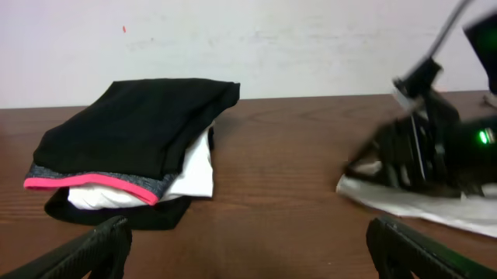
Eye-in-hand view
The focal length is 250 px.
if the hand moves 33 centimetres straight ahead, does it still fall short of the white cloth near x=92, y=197 no
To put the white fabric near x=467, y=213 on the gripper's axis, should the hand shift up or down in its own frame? down
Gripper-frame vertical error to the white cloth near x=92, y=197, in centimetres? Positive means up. -11.2
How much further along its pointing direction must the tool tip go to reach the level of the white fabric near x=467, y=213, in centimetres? 15.8
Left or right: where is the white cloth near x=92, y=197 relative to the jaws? left
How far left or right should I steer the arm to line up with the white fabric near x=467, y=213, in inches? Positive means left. -10.2
